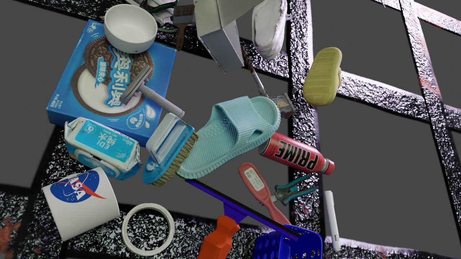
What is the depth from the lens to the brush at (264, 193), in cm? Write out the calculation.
Opposite edges: (242, 163), (283, 224)
True span across the view ~ 15.4 cm
Apparent span = sqrt((283 - 242)**2 + (224 - 163)**2) = 73 px
Focal length ~ 330 px
Distance from the camera = focal length * true span / apparent span = 330 * 15.4 / 73 = 69.6 cm
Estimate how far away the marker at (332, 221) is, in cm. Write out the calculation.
Opposite edges: (327, 190), (337, 251)
True span across the view ~ 13.9 cm
Apparent span = sqrt((337 - 327)**2 + (251 - 190)**2) = 62 px
Distance from the camera = focal length * true span / apparent span = 330 * 13.9 / 62 = 74.0 cm
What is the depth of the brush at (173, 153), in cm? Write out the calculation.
Opposite edges: (186, 123), (144, 182)
True span across the view ~ 13.6 cm
Apparent span = sqrt((186 - 144)**2 + (182 - 123)**2) = 72 px
Distance from the camera = focal length * true span / apparent span = 330 * 13.6 / 72 = 62.3 cm
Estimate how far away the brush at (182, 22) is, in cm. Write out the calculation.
Opposite edges: (184, 0), (179, 51)
True span across the view ~ 11.6 cm
Apparent span = sqrt((184 - 179)**2 + (51 - 0)**2) = 51 px
Distance from the camera = focal length * true span / apparent span = 330 * 11.6 / 51 = 75.1 cm
